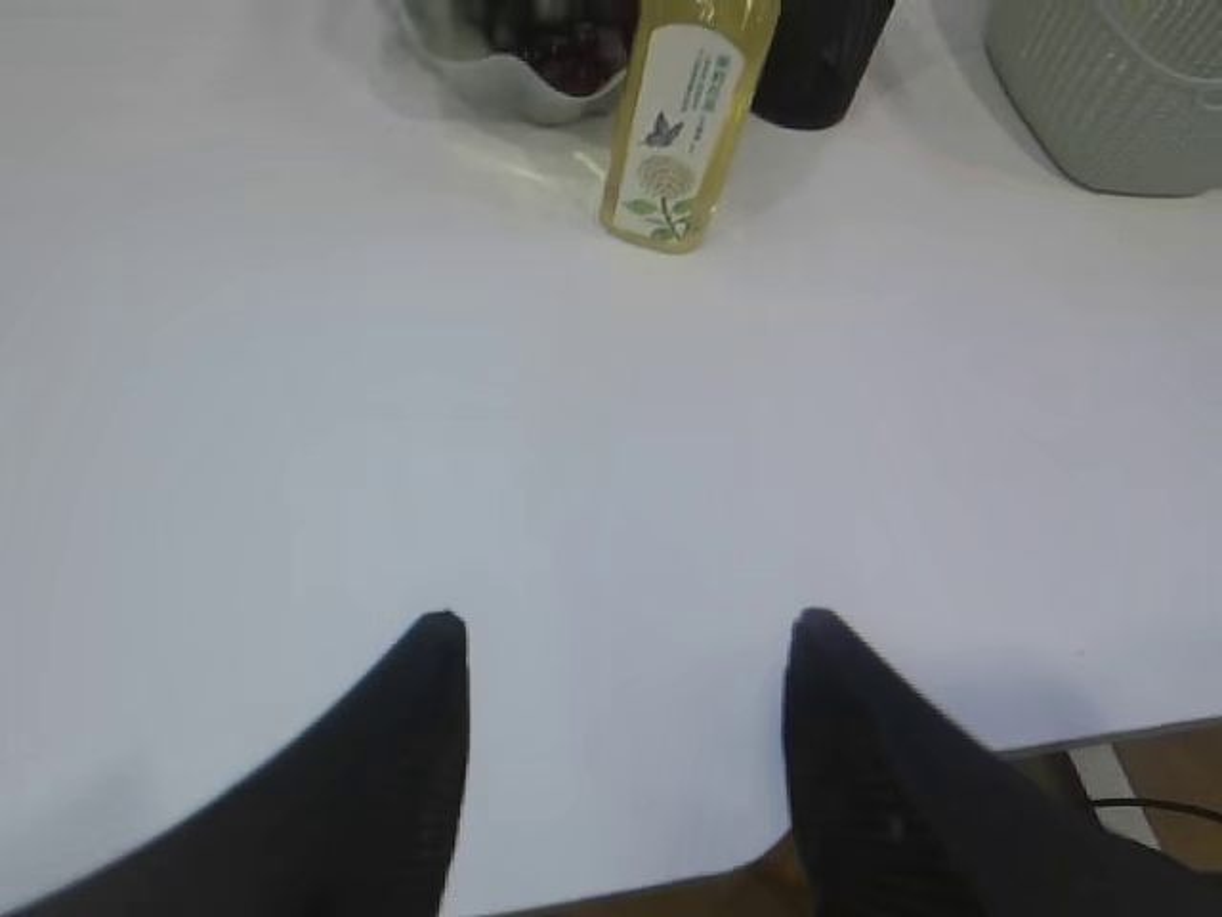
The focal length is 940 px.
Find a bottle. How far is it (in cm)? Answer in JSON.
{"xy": [697, 48], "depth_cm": 41.1}
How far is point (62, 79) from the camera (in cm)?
50.1
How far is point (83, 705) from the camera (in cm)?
32.3
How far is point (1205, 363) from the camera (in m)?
0.512
